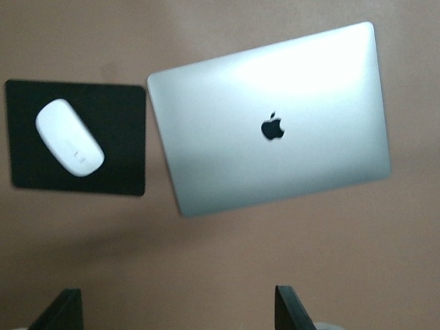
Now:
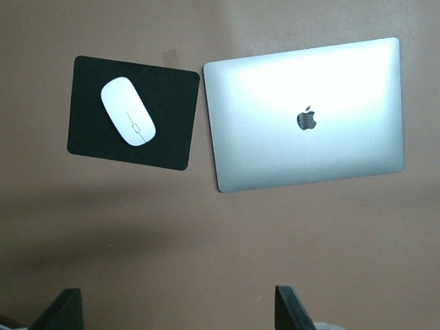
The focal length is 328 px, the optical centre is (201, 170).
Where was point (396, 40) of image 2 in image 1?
[370, 24]
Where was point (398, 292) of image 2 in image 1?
[395, 308]
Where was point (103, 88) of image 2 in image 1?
[38, 114]
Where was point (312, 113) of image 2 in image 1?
[278, 120]
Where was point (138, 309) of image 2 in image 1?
out of view
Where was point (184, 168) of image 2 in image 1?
[142, 194]
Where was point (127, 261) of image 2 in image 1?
[94, 298]
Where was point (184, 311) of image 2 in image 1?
out of view
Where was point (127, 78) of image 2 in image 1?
[64, 101]
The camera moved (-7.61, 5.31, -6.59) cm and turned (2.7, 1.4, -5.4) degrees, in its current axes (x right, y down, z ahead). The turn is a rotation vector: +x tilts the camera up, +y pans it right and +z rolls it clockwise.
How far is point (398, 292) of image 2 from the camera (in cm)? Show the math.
Match in image 1: (395, 308)
Lens distortion: small
With the camera's turn undone = (395, 308) rotated by (-2.7, -1.4, 5.4) degrees = (374, 342)
Disparity in y = 342 - 292 = 50 px
Pixels from centre = 342 - 170 = 172 px
Depth = (focal length * move down - pixels from centre * move ahead) / disparity = (328 * 5.31 - 172 * (-6.59)) / 50 = (1741.68 - (-1133.48)) / 50 = 2875.16 / 50 = 57.5 cm
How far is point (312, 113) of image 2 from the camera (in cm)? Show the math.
Match in image 1: (278, 120)
Lens distortion: small
With the camera's turn undone = (278, 120) rotated by (-2.7, -1.4, 5.4) degrees = (273, 143)
Disparity in x = 273 - 312 = -39 px
Pixels from centre = 273 - 201 = 72 px
Depth = (focal length * move right - pixels from centre * move ahead) / disparity = (328 * (-7.61) - 72 * (-6.59)) / (-39) = (-2496.08 - (-474.48)) / (-39) = -2021.6 / (-39) = 51.8 cm
